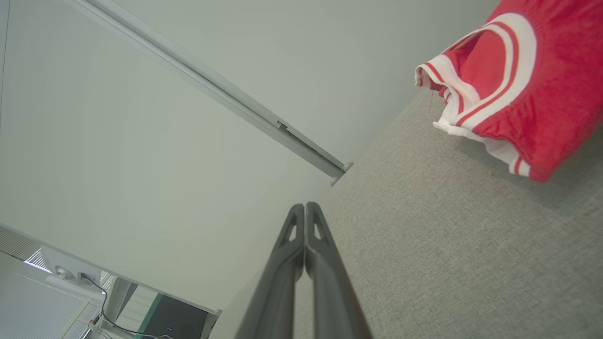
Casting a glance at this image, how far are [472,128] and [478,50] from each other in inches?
3.67

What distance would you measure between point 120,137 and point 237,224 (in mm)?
500

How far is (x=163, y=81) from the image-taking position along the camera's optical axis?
68.8 centimetres

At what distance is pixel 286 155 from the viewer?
786 mm

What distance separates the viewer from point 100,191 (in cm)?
88.5

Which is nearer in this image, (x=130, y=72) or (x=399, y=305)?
(x=399, y=305)

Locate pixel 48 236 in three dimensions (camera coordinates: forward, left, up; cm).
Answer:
(88.4, 99.2, -20.8)

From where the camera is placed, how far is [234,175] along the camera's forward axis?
830mm

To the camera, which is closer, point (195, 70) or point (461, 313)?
point (461, 313)

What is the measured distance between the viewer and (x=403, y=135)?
1.144ft

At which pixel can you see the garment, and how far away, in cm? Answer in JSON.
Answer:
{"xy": [513, 84], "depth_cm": 15.5}

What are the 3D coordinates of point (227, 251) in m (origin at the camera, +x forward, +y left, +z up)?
(1.006, 0.310, -0.290)

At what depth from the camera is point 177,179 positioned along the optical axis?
84.7 cm

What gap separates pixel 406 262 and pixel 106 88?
0.925 meters

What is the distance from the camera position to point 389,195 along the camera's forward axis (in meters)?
0.288

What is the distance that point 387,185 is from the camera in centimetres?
30.3

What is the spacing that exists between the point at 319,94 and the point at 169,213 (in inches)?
28.61
